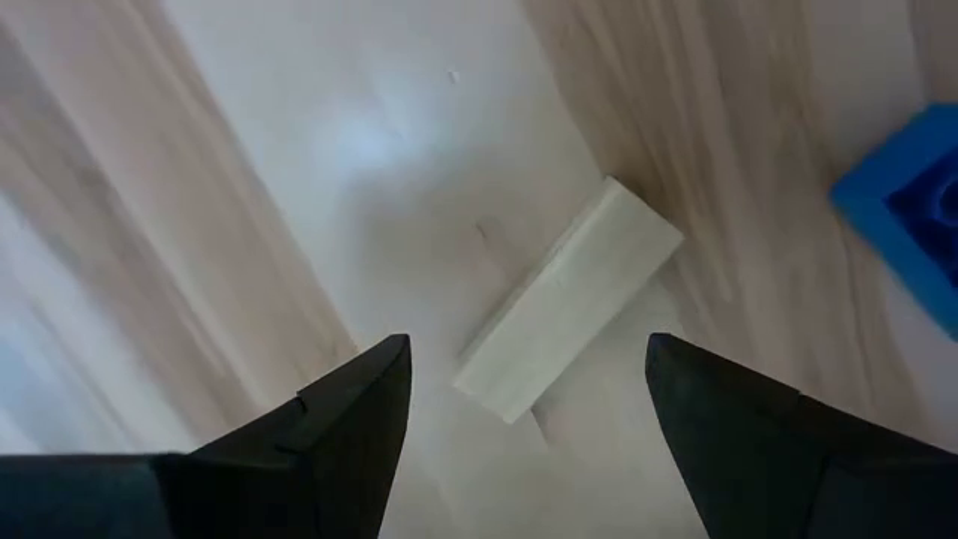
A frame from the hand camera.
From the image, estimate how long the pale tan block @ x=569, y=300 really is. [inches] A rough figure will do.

3 inches.

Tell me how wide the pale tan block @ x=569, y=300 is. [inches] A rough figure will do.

1 inch.

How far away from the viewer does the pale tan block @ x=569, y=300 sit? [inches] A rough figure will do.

6 inches.

